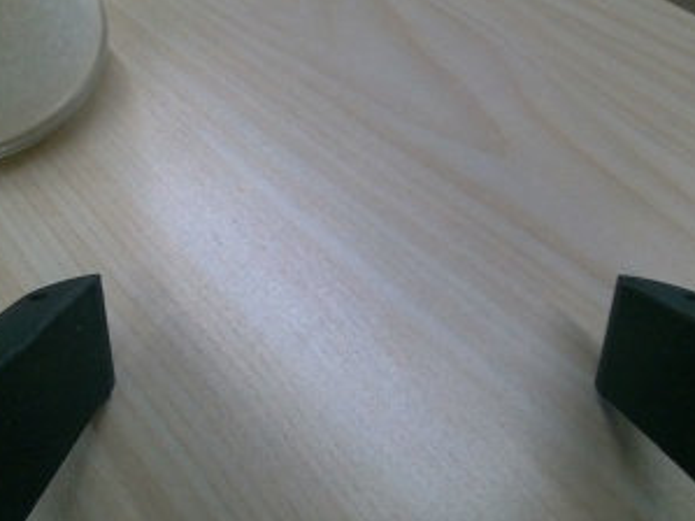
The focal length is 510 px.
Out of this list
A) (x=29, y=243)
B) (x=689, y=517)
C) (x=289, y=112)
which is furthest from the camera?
(x=289, y=112)

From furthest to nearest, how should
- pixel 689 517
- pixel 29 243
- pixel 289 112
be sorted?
pixel 289 112, pixel 29 243, pixel 689 517

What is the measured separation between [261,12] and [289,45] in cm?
2.2

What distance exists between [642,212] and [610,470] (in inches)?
3.18

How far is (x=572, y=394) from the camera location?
133mm

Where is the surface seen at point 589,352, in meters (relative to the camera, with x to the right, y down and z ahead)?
(0.064, 0.024, 0.139)

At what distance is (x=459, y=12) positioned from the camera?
0.668 ft

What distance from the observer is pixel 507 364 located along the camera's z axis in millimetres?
136

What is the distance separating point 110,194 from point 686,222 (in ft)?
0.58

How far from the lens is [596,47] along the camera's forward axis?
0.20 meters

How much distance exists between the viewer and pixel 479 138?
0.17 meters

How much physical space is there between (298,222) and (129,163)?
0.191 ft

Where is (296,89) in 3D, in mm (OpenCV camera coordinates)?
(-18, -60, 176)

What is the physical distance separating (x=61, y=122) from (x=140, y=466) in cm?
11.2

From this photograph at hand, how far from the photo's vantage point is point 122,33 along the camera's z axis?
0.601ft

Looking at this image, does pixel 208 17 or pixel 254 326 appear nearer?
pixel 254 326

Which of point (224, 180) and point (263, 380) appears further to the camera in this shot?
point (224, 180)

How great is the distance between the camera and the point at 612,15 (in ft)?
0.69

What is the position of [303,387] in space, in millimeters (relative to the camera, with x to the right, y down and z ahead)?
(-11, 32, 128)

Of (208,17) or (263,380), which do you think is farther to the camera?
(208,17)

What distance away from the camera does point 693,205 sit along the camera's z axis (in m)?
0.17

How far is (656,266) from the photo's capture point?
154mm

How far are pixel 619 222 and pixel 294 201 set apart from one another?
100mm
